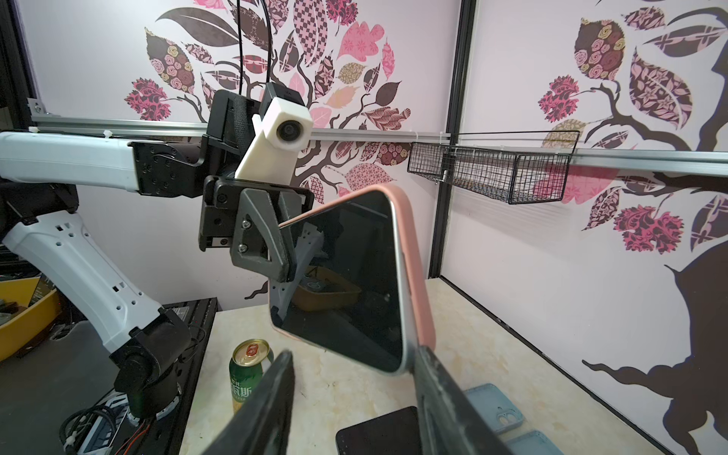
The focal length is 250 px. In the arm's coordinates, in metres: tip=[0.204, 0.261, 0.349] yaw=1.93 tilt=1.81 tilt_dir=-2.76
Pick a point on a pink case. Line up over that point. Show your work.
Pink case: pixel (418, 276)
Where the gripper would land: below the picture
Offset right in the picture ≈ 0.023 m
Offset up in the picture ≈ 0.008 m
Picture right, in the arm's axes = (cos(yaw), sin(yaw)) = (cos(1.93), sin(1.93)) = (-0.352, 0.936)
Picture up, in the arm's axes = (-sin(yaw), cos(yaw)) = (-0.936, -0.352)
Move = offset right × picture right + offset up × picture up = 0.023 × (-0.352, 0.936) + 0.008 × (-0.936, -0.352) = (-0.016, 0.019) m
New position = tip + move = (0.204, 0.261) + (-0.016, 0.019) = (0.188, 0.280) m
Length of the move = √((-0.016)² + 0.019²) = 0.025 m
Lined up before the move (within 0.02 m)? 0.025 ≥ 0.02, so no
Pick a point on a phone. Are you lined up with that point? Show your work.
Phone: pixel (346, 276)
Where the gripper would land: below the picture
Offset right in the picture ≈ -0.003 m
Offset up in the picture ≈ 0.035 m
Picture right, in the arm's axes = (cos(yaw), sin(yaw)) = (cos(1.93), sin(1.93)) = (-0.352, 0.936)
Picture up, in the arm's axes = (-sin(yaw), cos(yaw)) = (-0.936, -0.352)
Move = offset right × picture right + offset up × picture up = -0.003 × (-0.352, 0.936) + 0.035 × (-0.936, -0.352) = (-0.032, -0.015) m
New position = tip + move = (0.204, 0.261) + (-0.032, -0.015) = (0.172, 0.246) m
Length of the move = √((-0.032)² + (-0.015)²) = 0.035 m
Lined up (within 0.02 m)? 0.035 ≥ 0.02, so no
